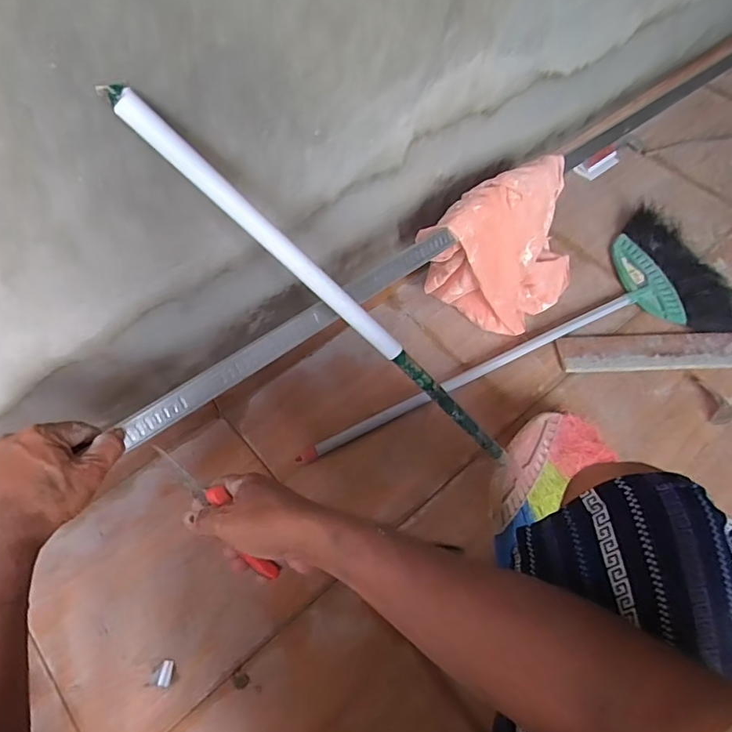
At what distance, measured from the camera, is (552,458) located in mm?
784

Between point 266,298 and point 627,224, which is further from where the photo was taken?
point 627,224

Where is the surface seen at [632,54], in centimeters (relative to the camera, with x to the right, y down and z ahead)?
(54.4, -63.4, 107.4)

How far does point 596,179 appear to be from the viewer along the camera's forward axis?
1.226m

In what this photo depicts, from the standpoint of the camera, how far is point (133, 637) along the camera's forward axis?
67.0 centimetres

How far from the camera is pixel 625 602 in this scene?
13.84 inches

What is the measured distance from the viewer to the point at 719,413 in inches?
34.97

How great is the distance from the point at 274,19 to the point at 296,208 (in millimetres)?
214

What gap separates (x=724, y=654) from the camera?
0.336m

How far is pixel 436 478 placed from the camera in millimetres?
814

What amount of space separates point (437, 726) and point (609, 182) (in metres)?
1.165

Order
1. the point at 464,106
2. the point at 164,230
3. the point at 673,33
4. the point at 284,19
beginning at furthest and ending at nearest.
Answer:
the point at 673,33
the point at 464,106
the point at 164,230
the point at 284,19

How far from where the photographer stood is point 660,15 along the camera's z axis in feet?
3.417

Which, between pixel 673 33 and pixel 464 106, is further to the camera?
pixel 673 33

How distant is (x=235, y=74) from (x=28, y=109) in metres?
0.182

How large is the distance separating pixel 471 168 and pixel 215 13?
57.2 centimetres

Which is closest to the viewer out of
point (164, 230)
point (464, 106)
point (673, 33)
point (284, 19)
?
point (284, 19)

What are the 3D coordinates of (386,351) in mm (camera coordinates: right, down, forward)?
(23, -16, 572)

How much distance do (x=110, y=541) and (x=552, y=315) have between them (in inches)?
34.51

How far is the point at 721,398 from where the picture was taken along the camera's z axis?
898 mm

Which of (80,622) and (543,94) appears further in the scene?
(543,94)

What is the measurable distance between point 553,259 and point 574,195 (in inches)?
11.93

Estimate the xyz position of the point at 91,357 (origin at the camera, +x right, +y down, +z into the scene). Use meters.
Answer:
(-0.323, -0.009, 0.585)
